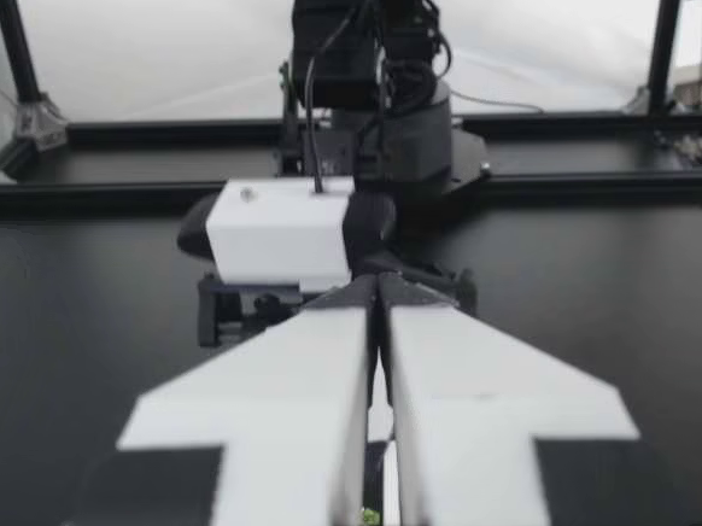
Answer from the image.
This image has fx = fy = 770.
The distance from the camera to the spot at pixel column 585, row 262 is 0.651 m.
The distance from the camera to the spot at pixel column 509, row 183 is 0.760 m.
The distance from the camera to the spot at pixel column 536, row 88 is 0.998 m.
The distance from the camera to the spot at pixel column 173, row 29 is 1.025 m.
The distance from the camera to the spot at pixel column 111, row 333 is 0.609 m.
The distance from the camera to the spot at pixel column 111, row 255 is 0.712 m.
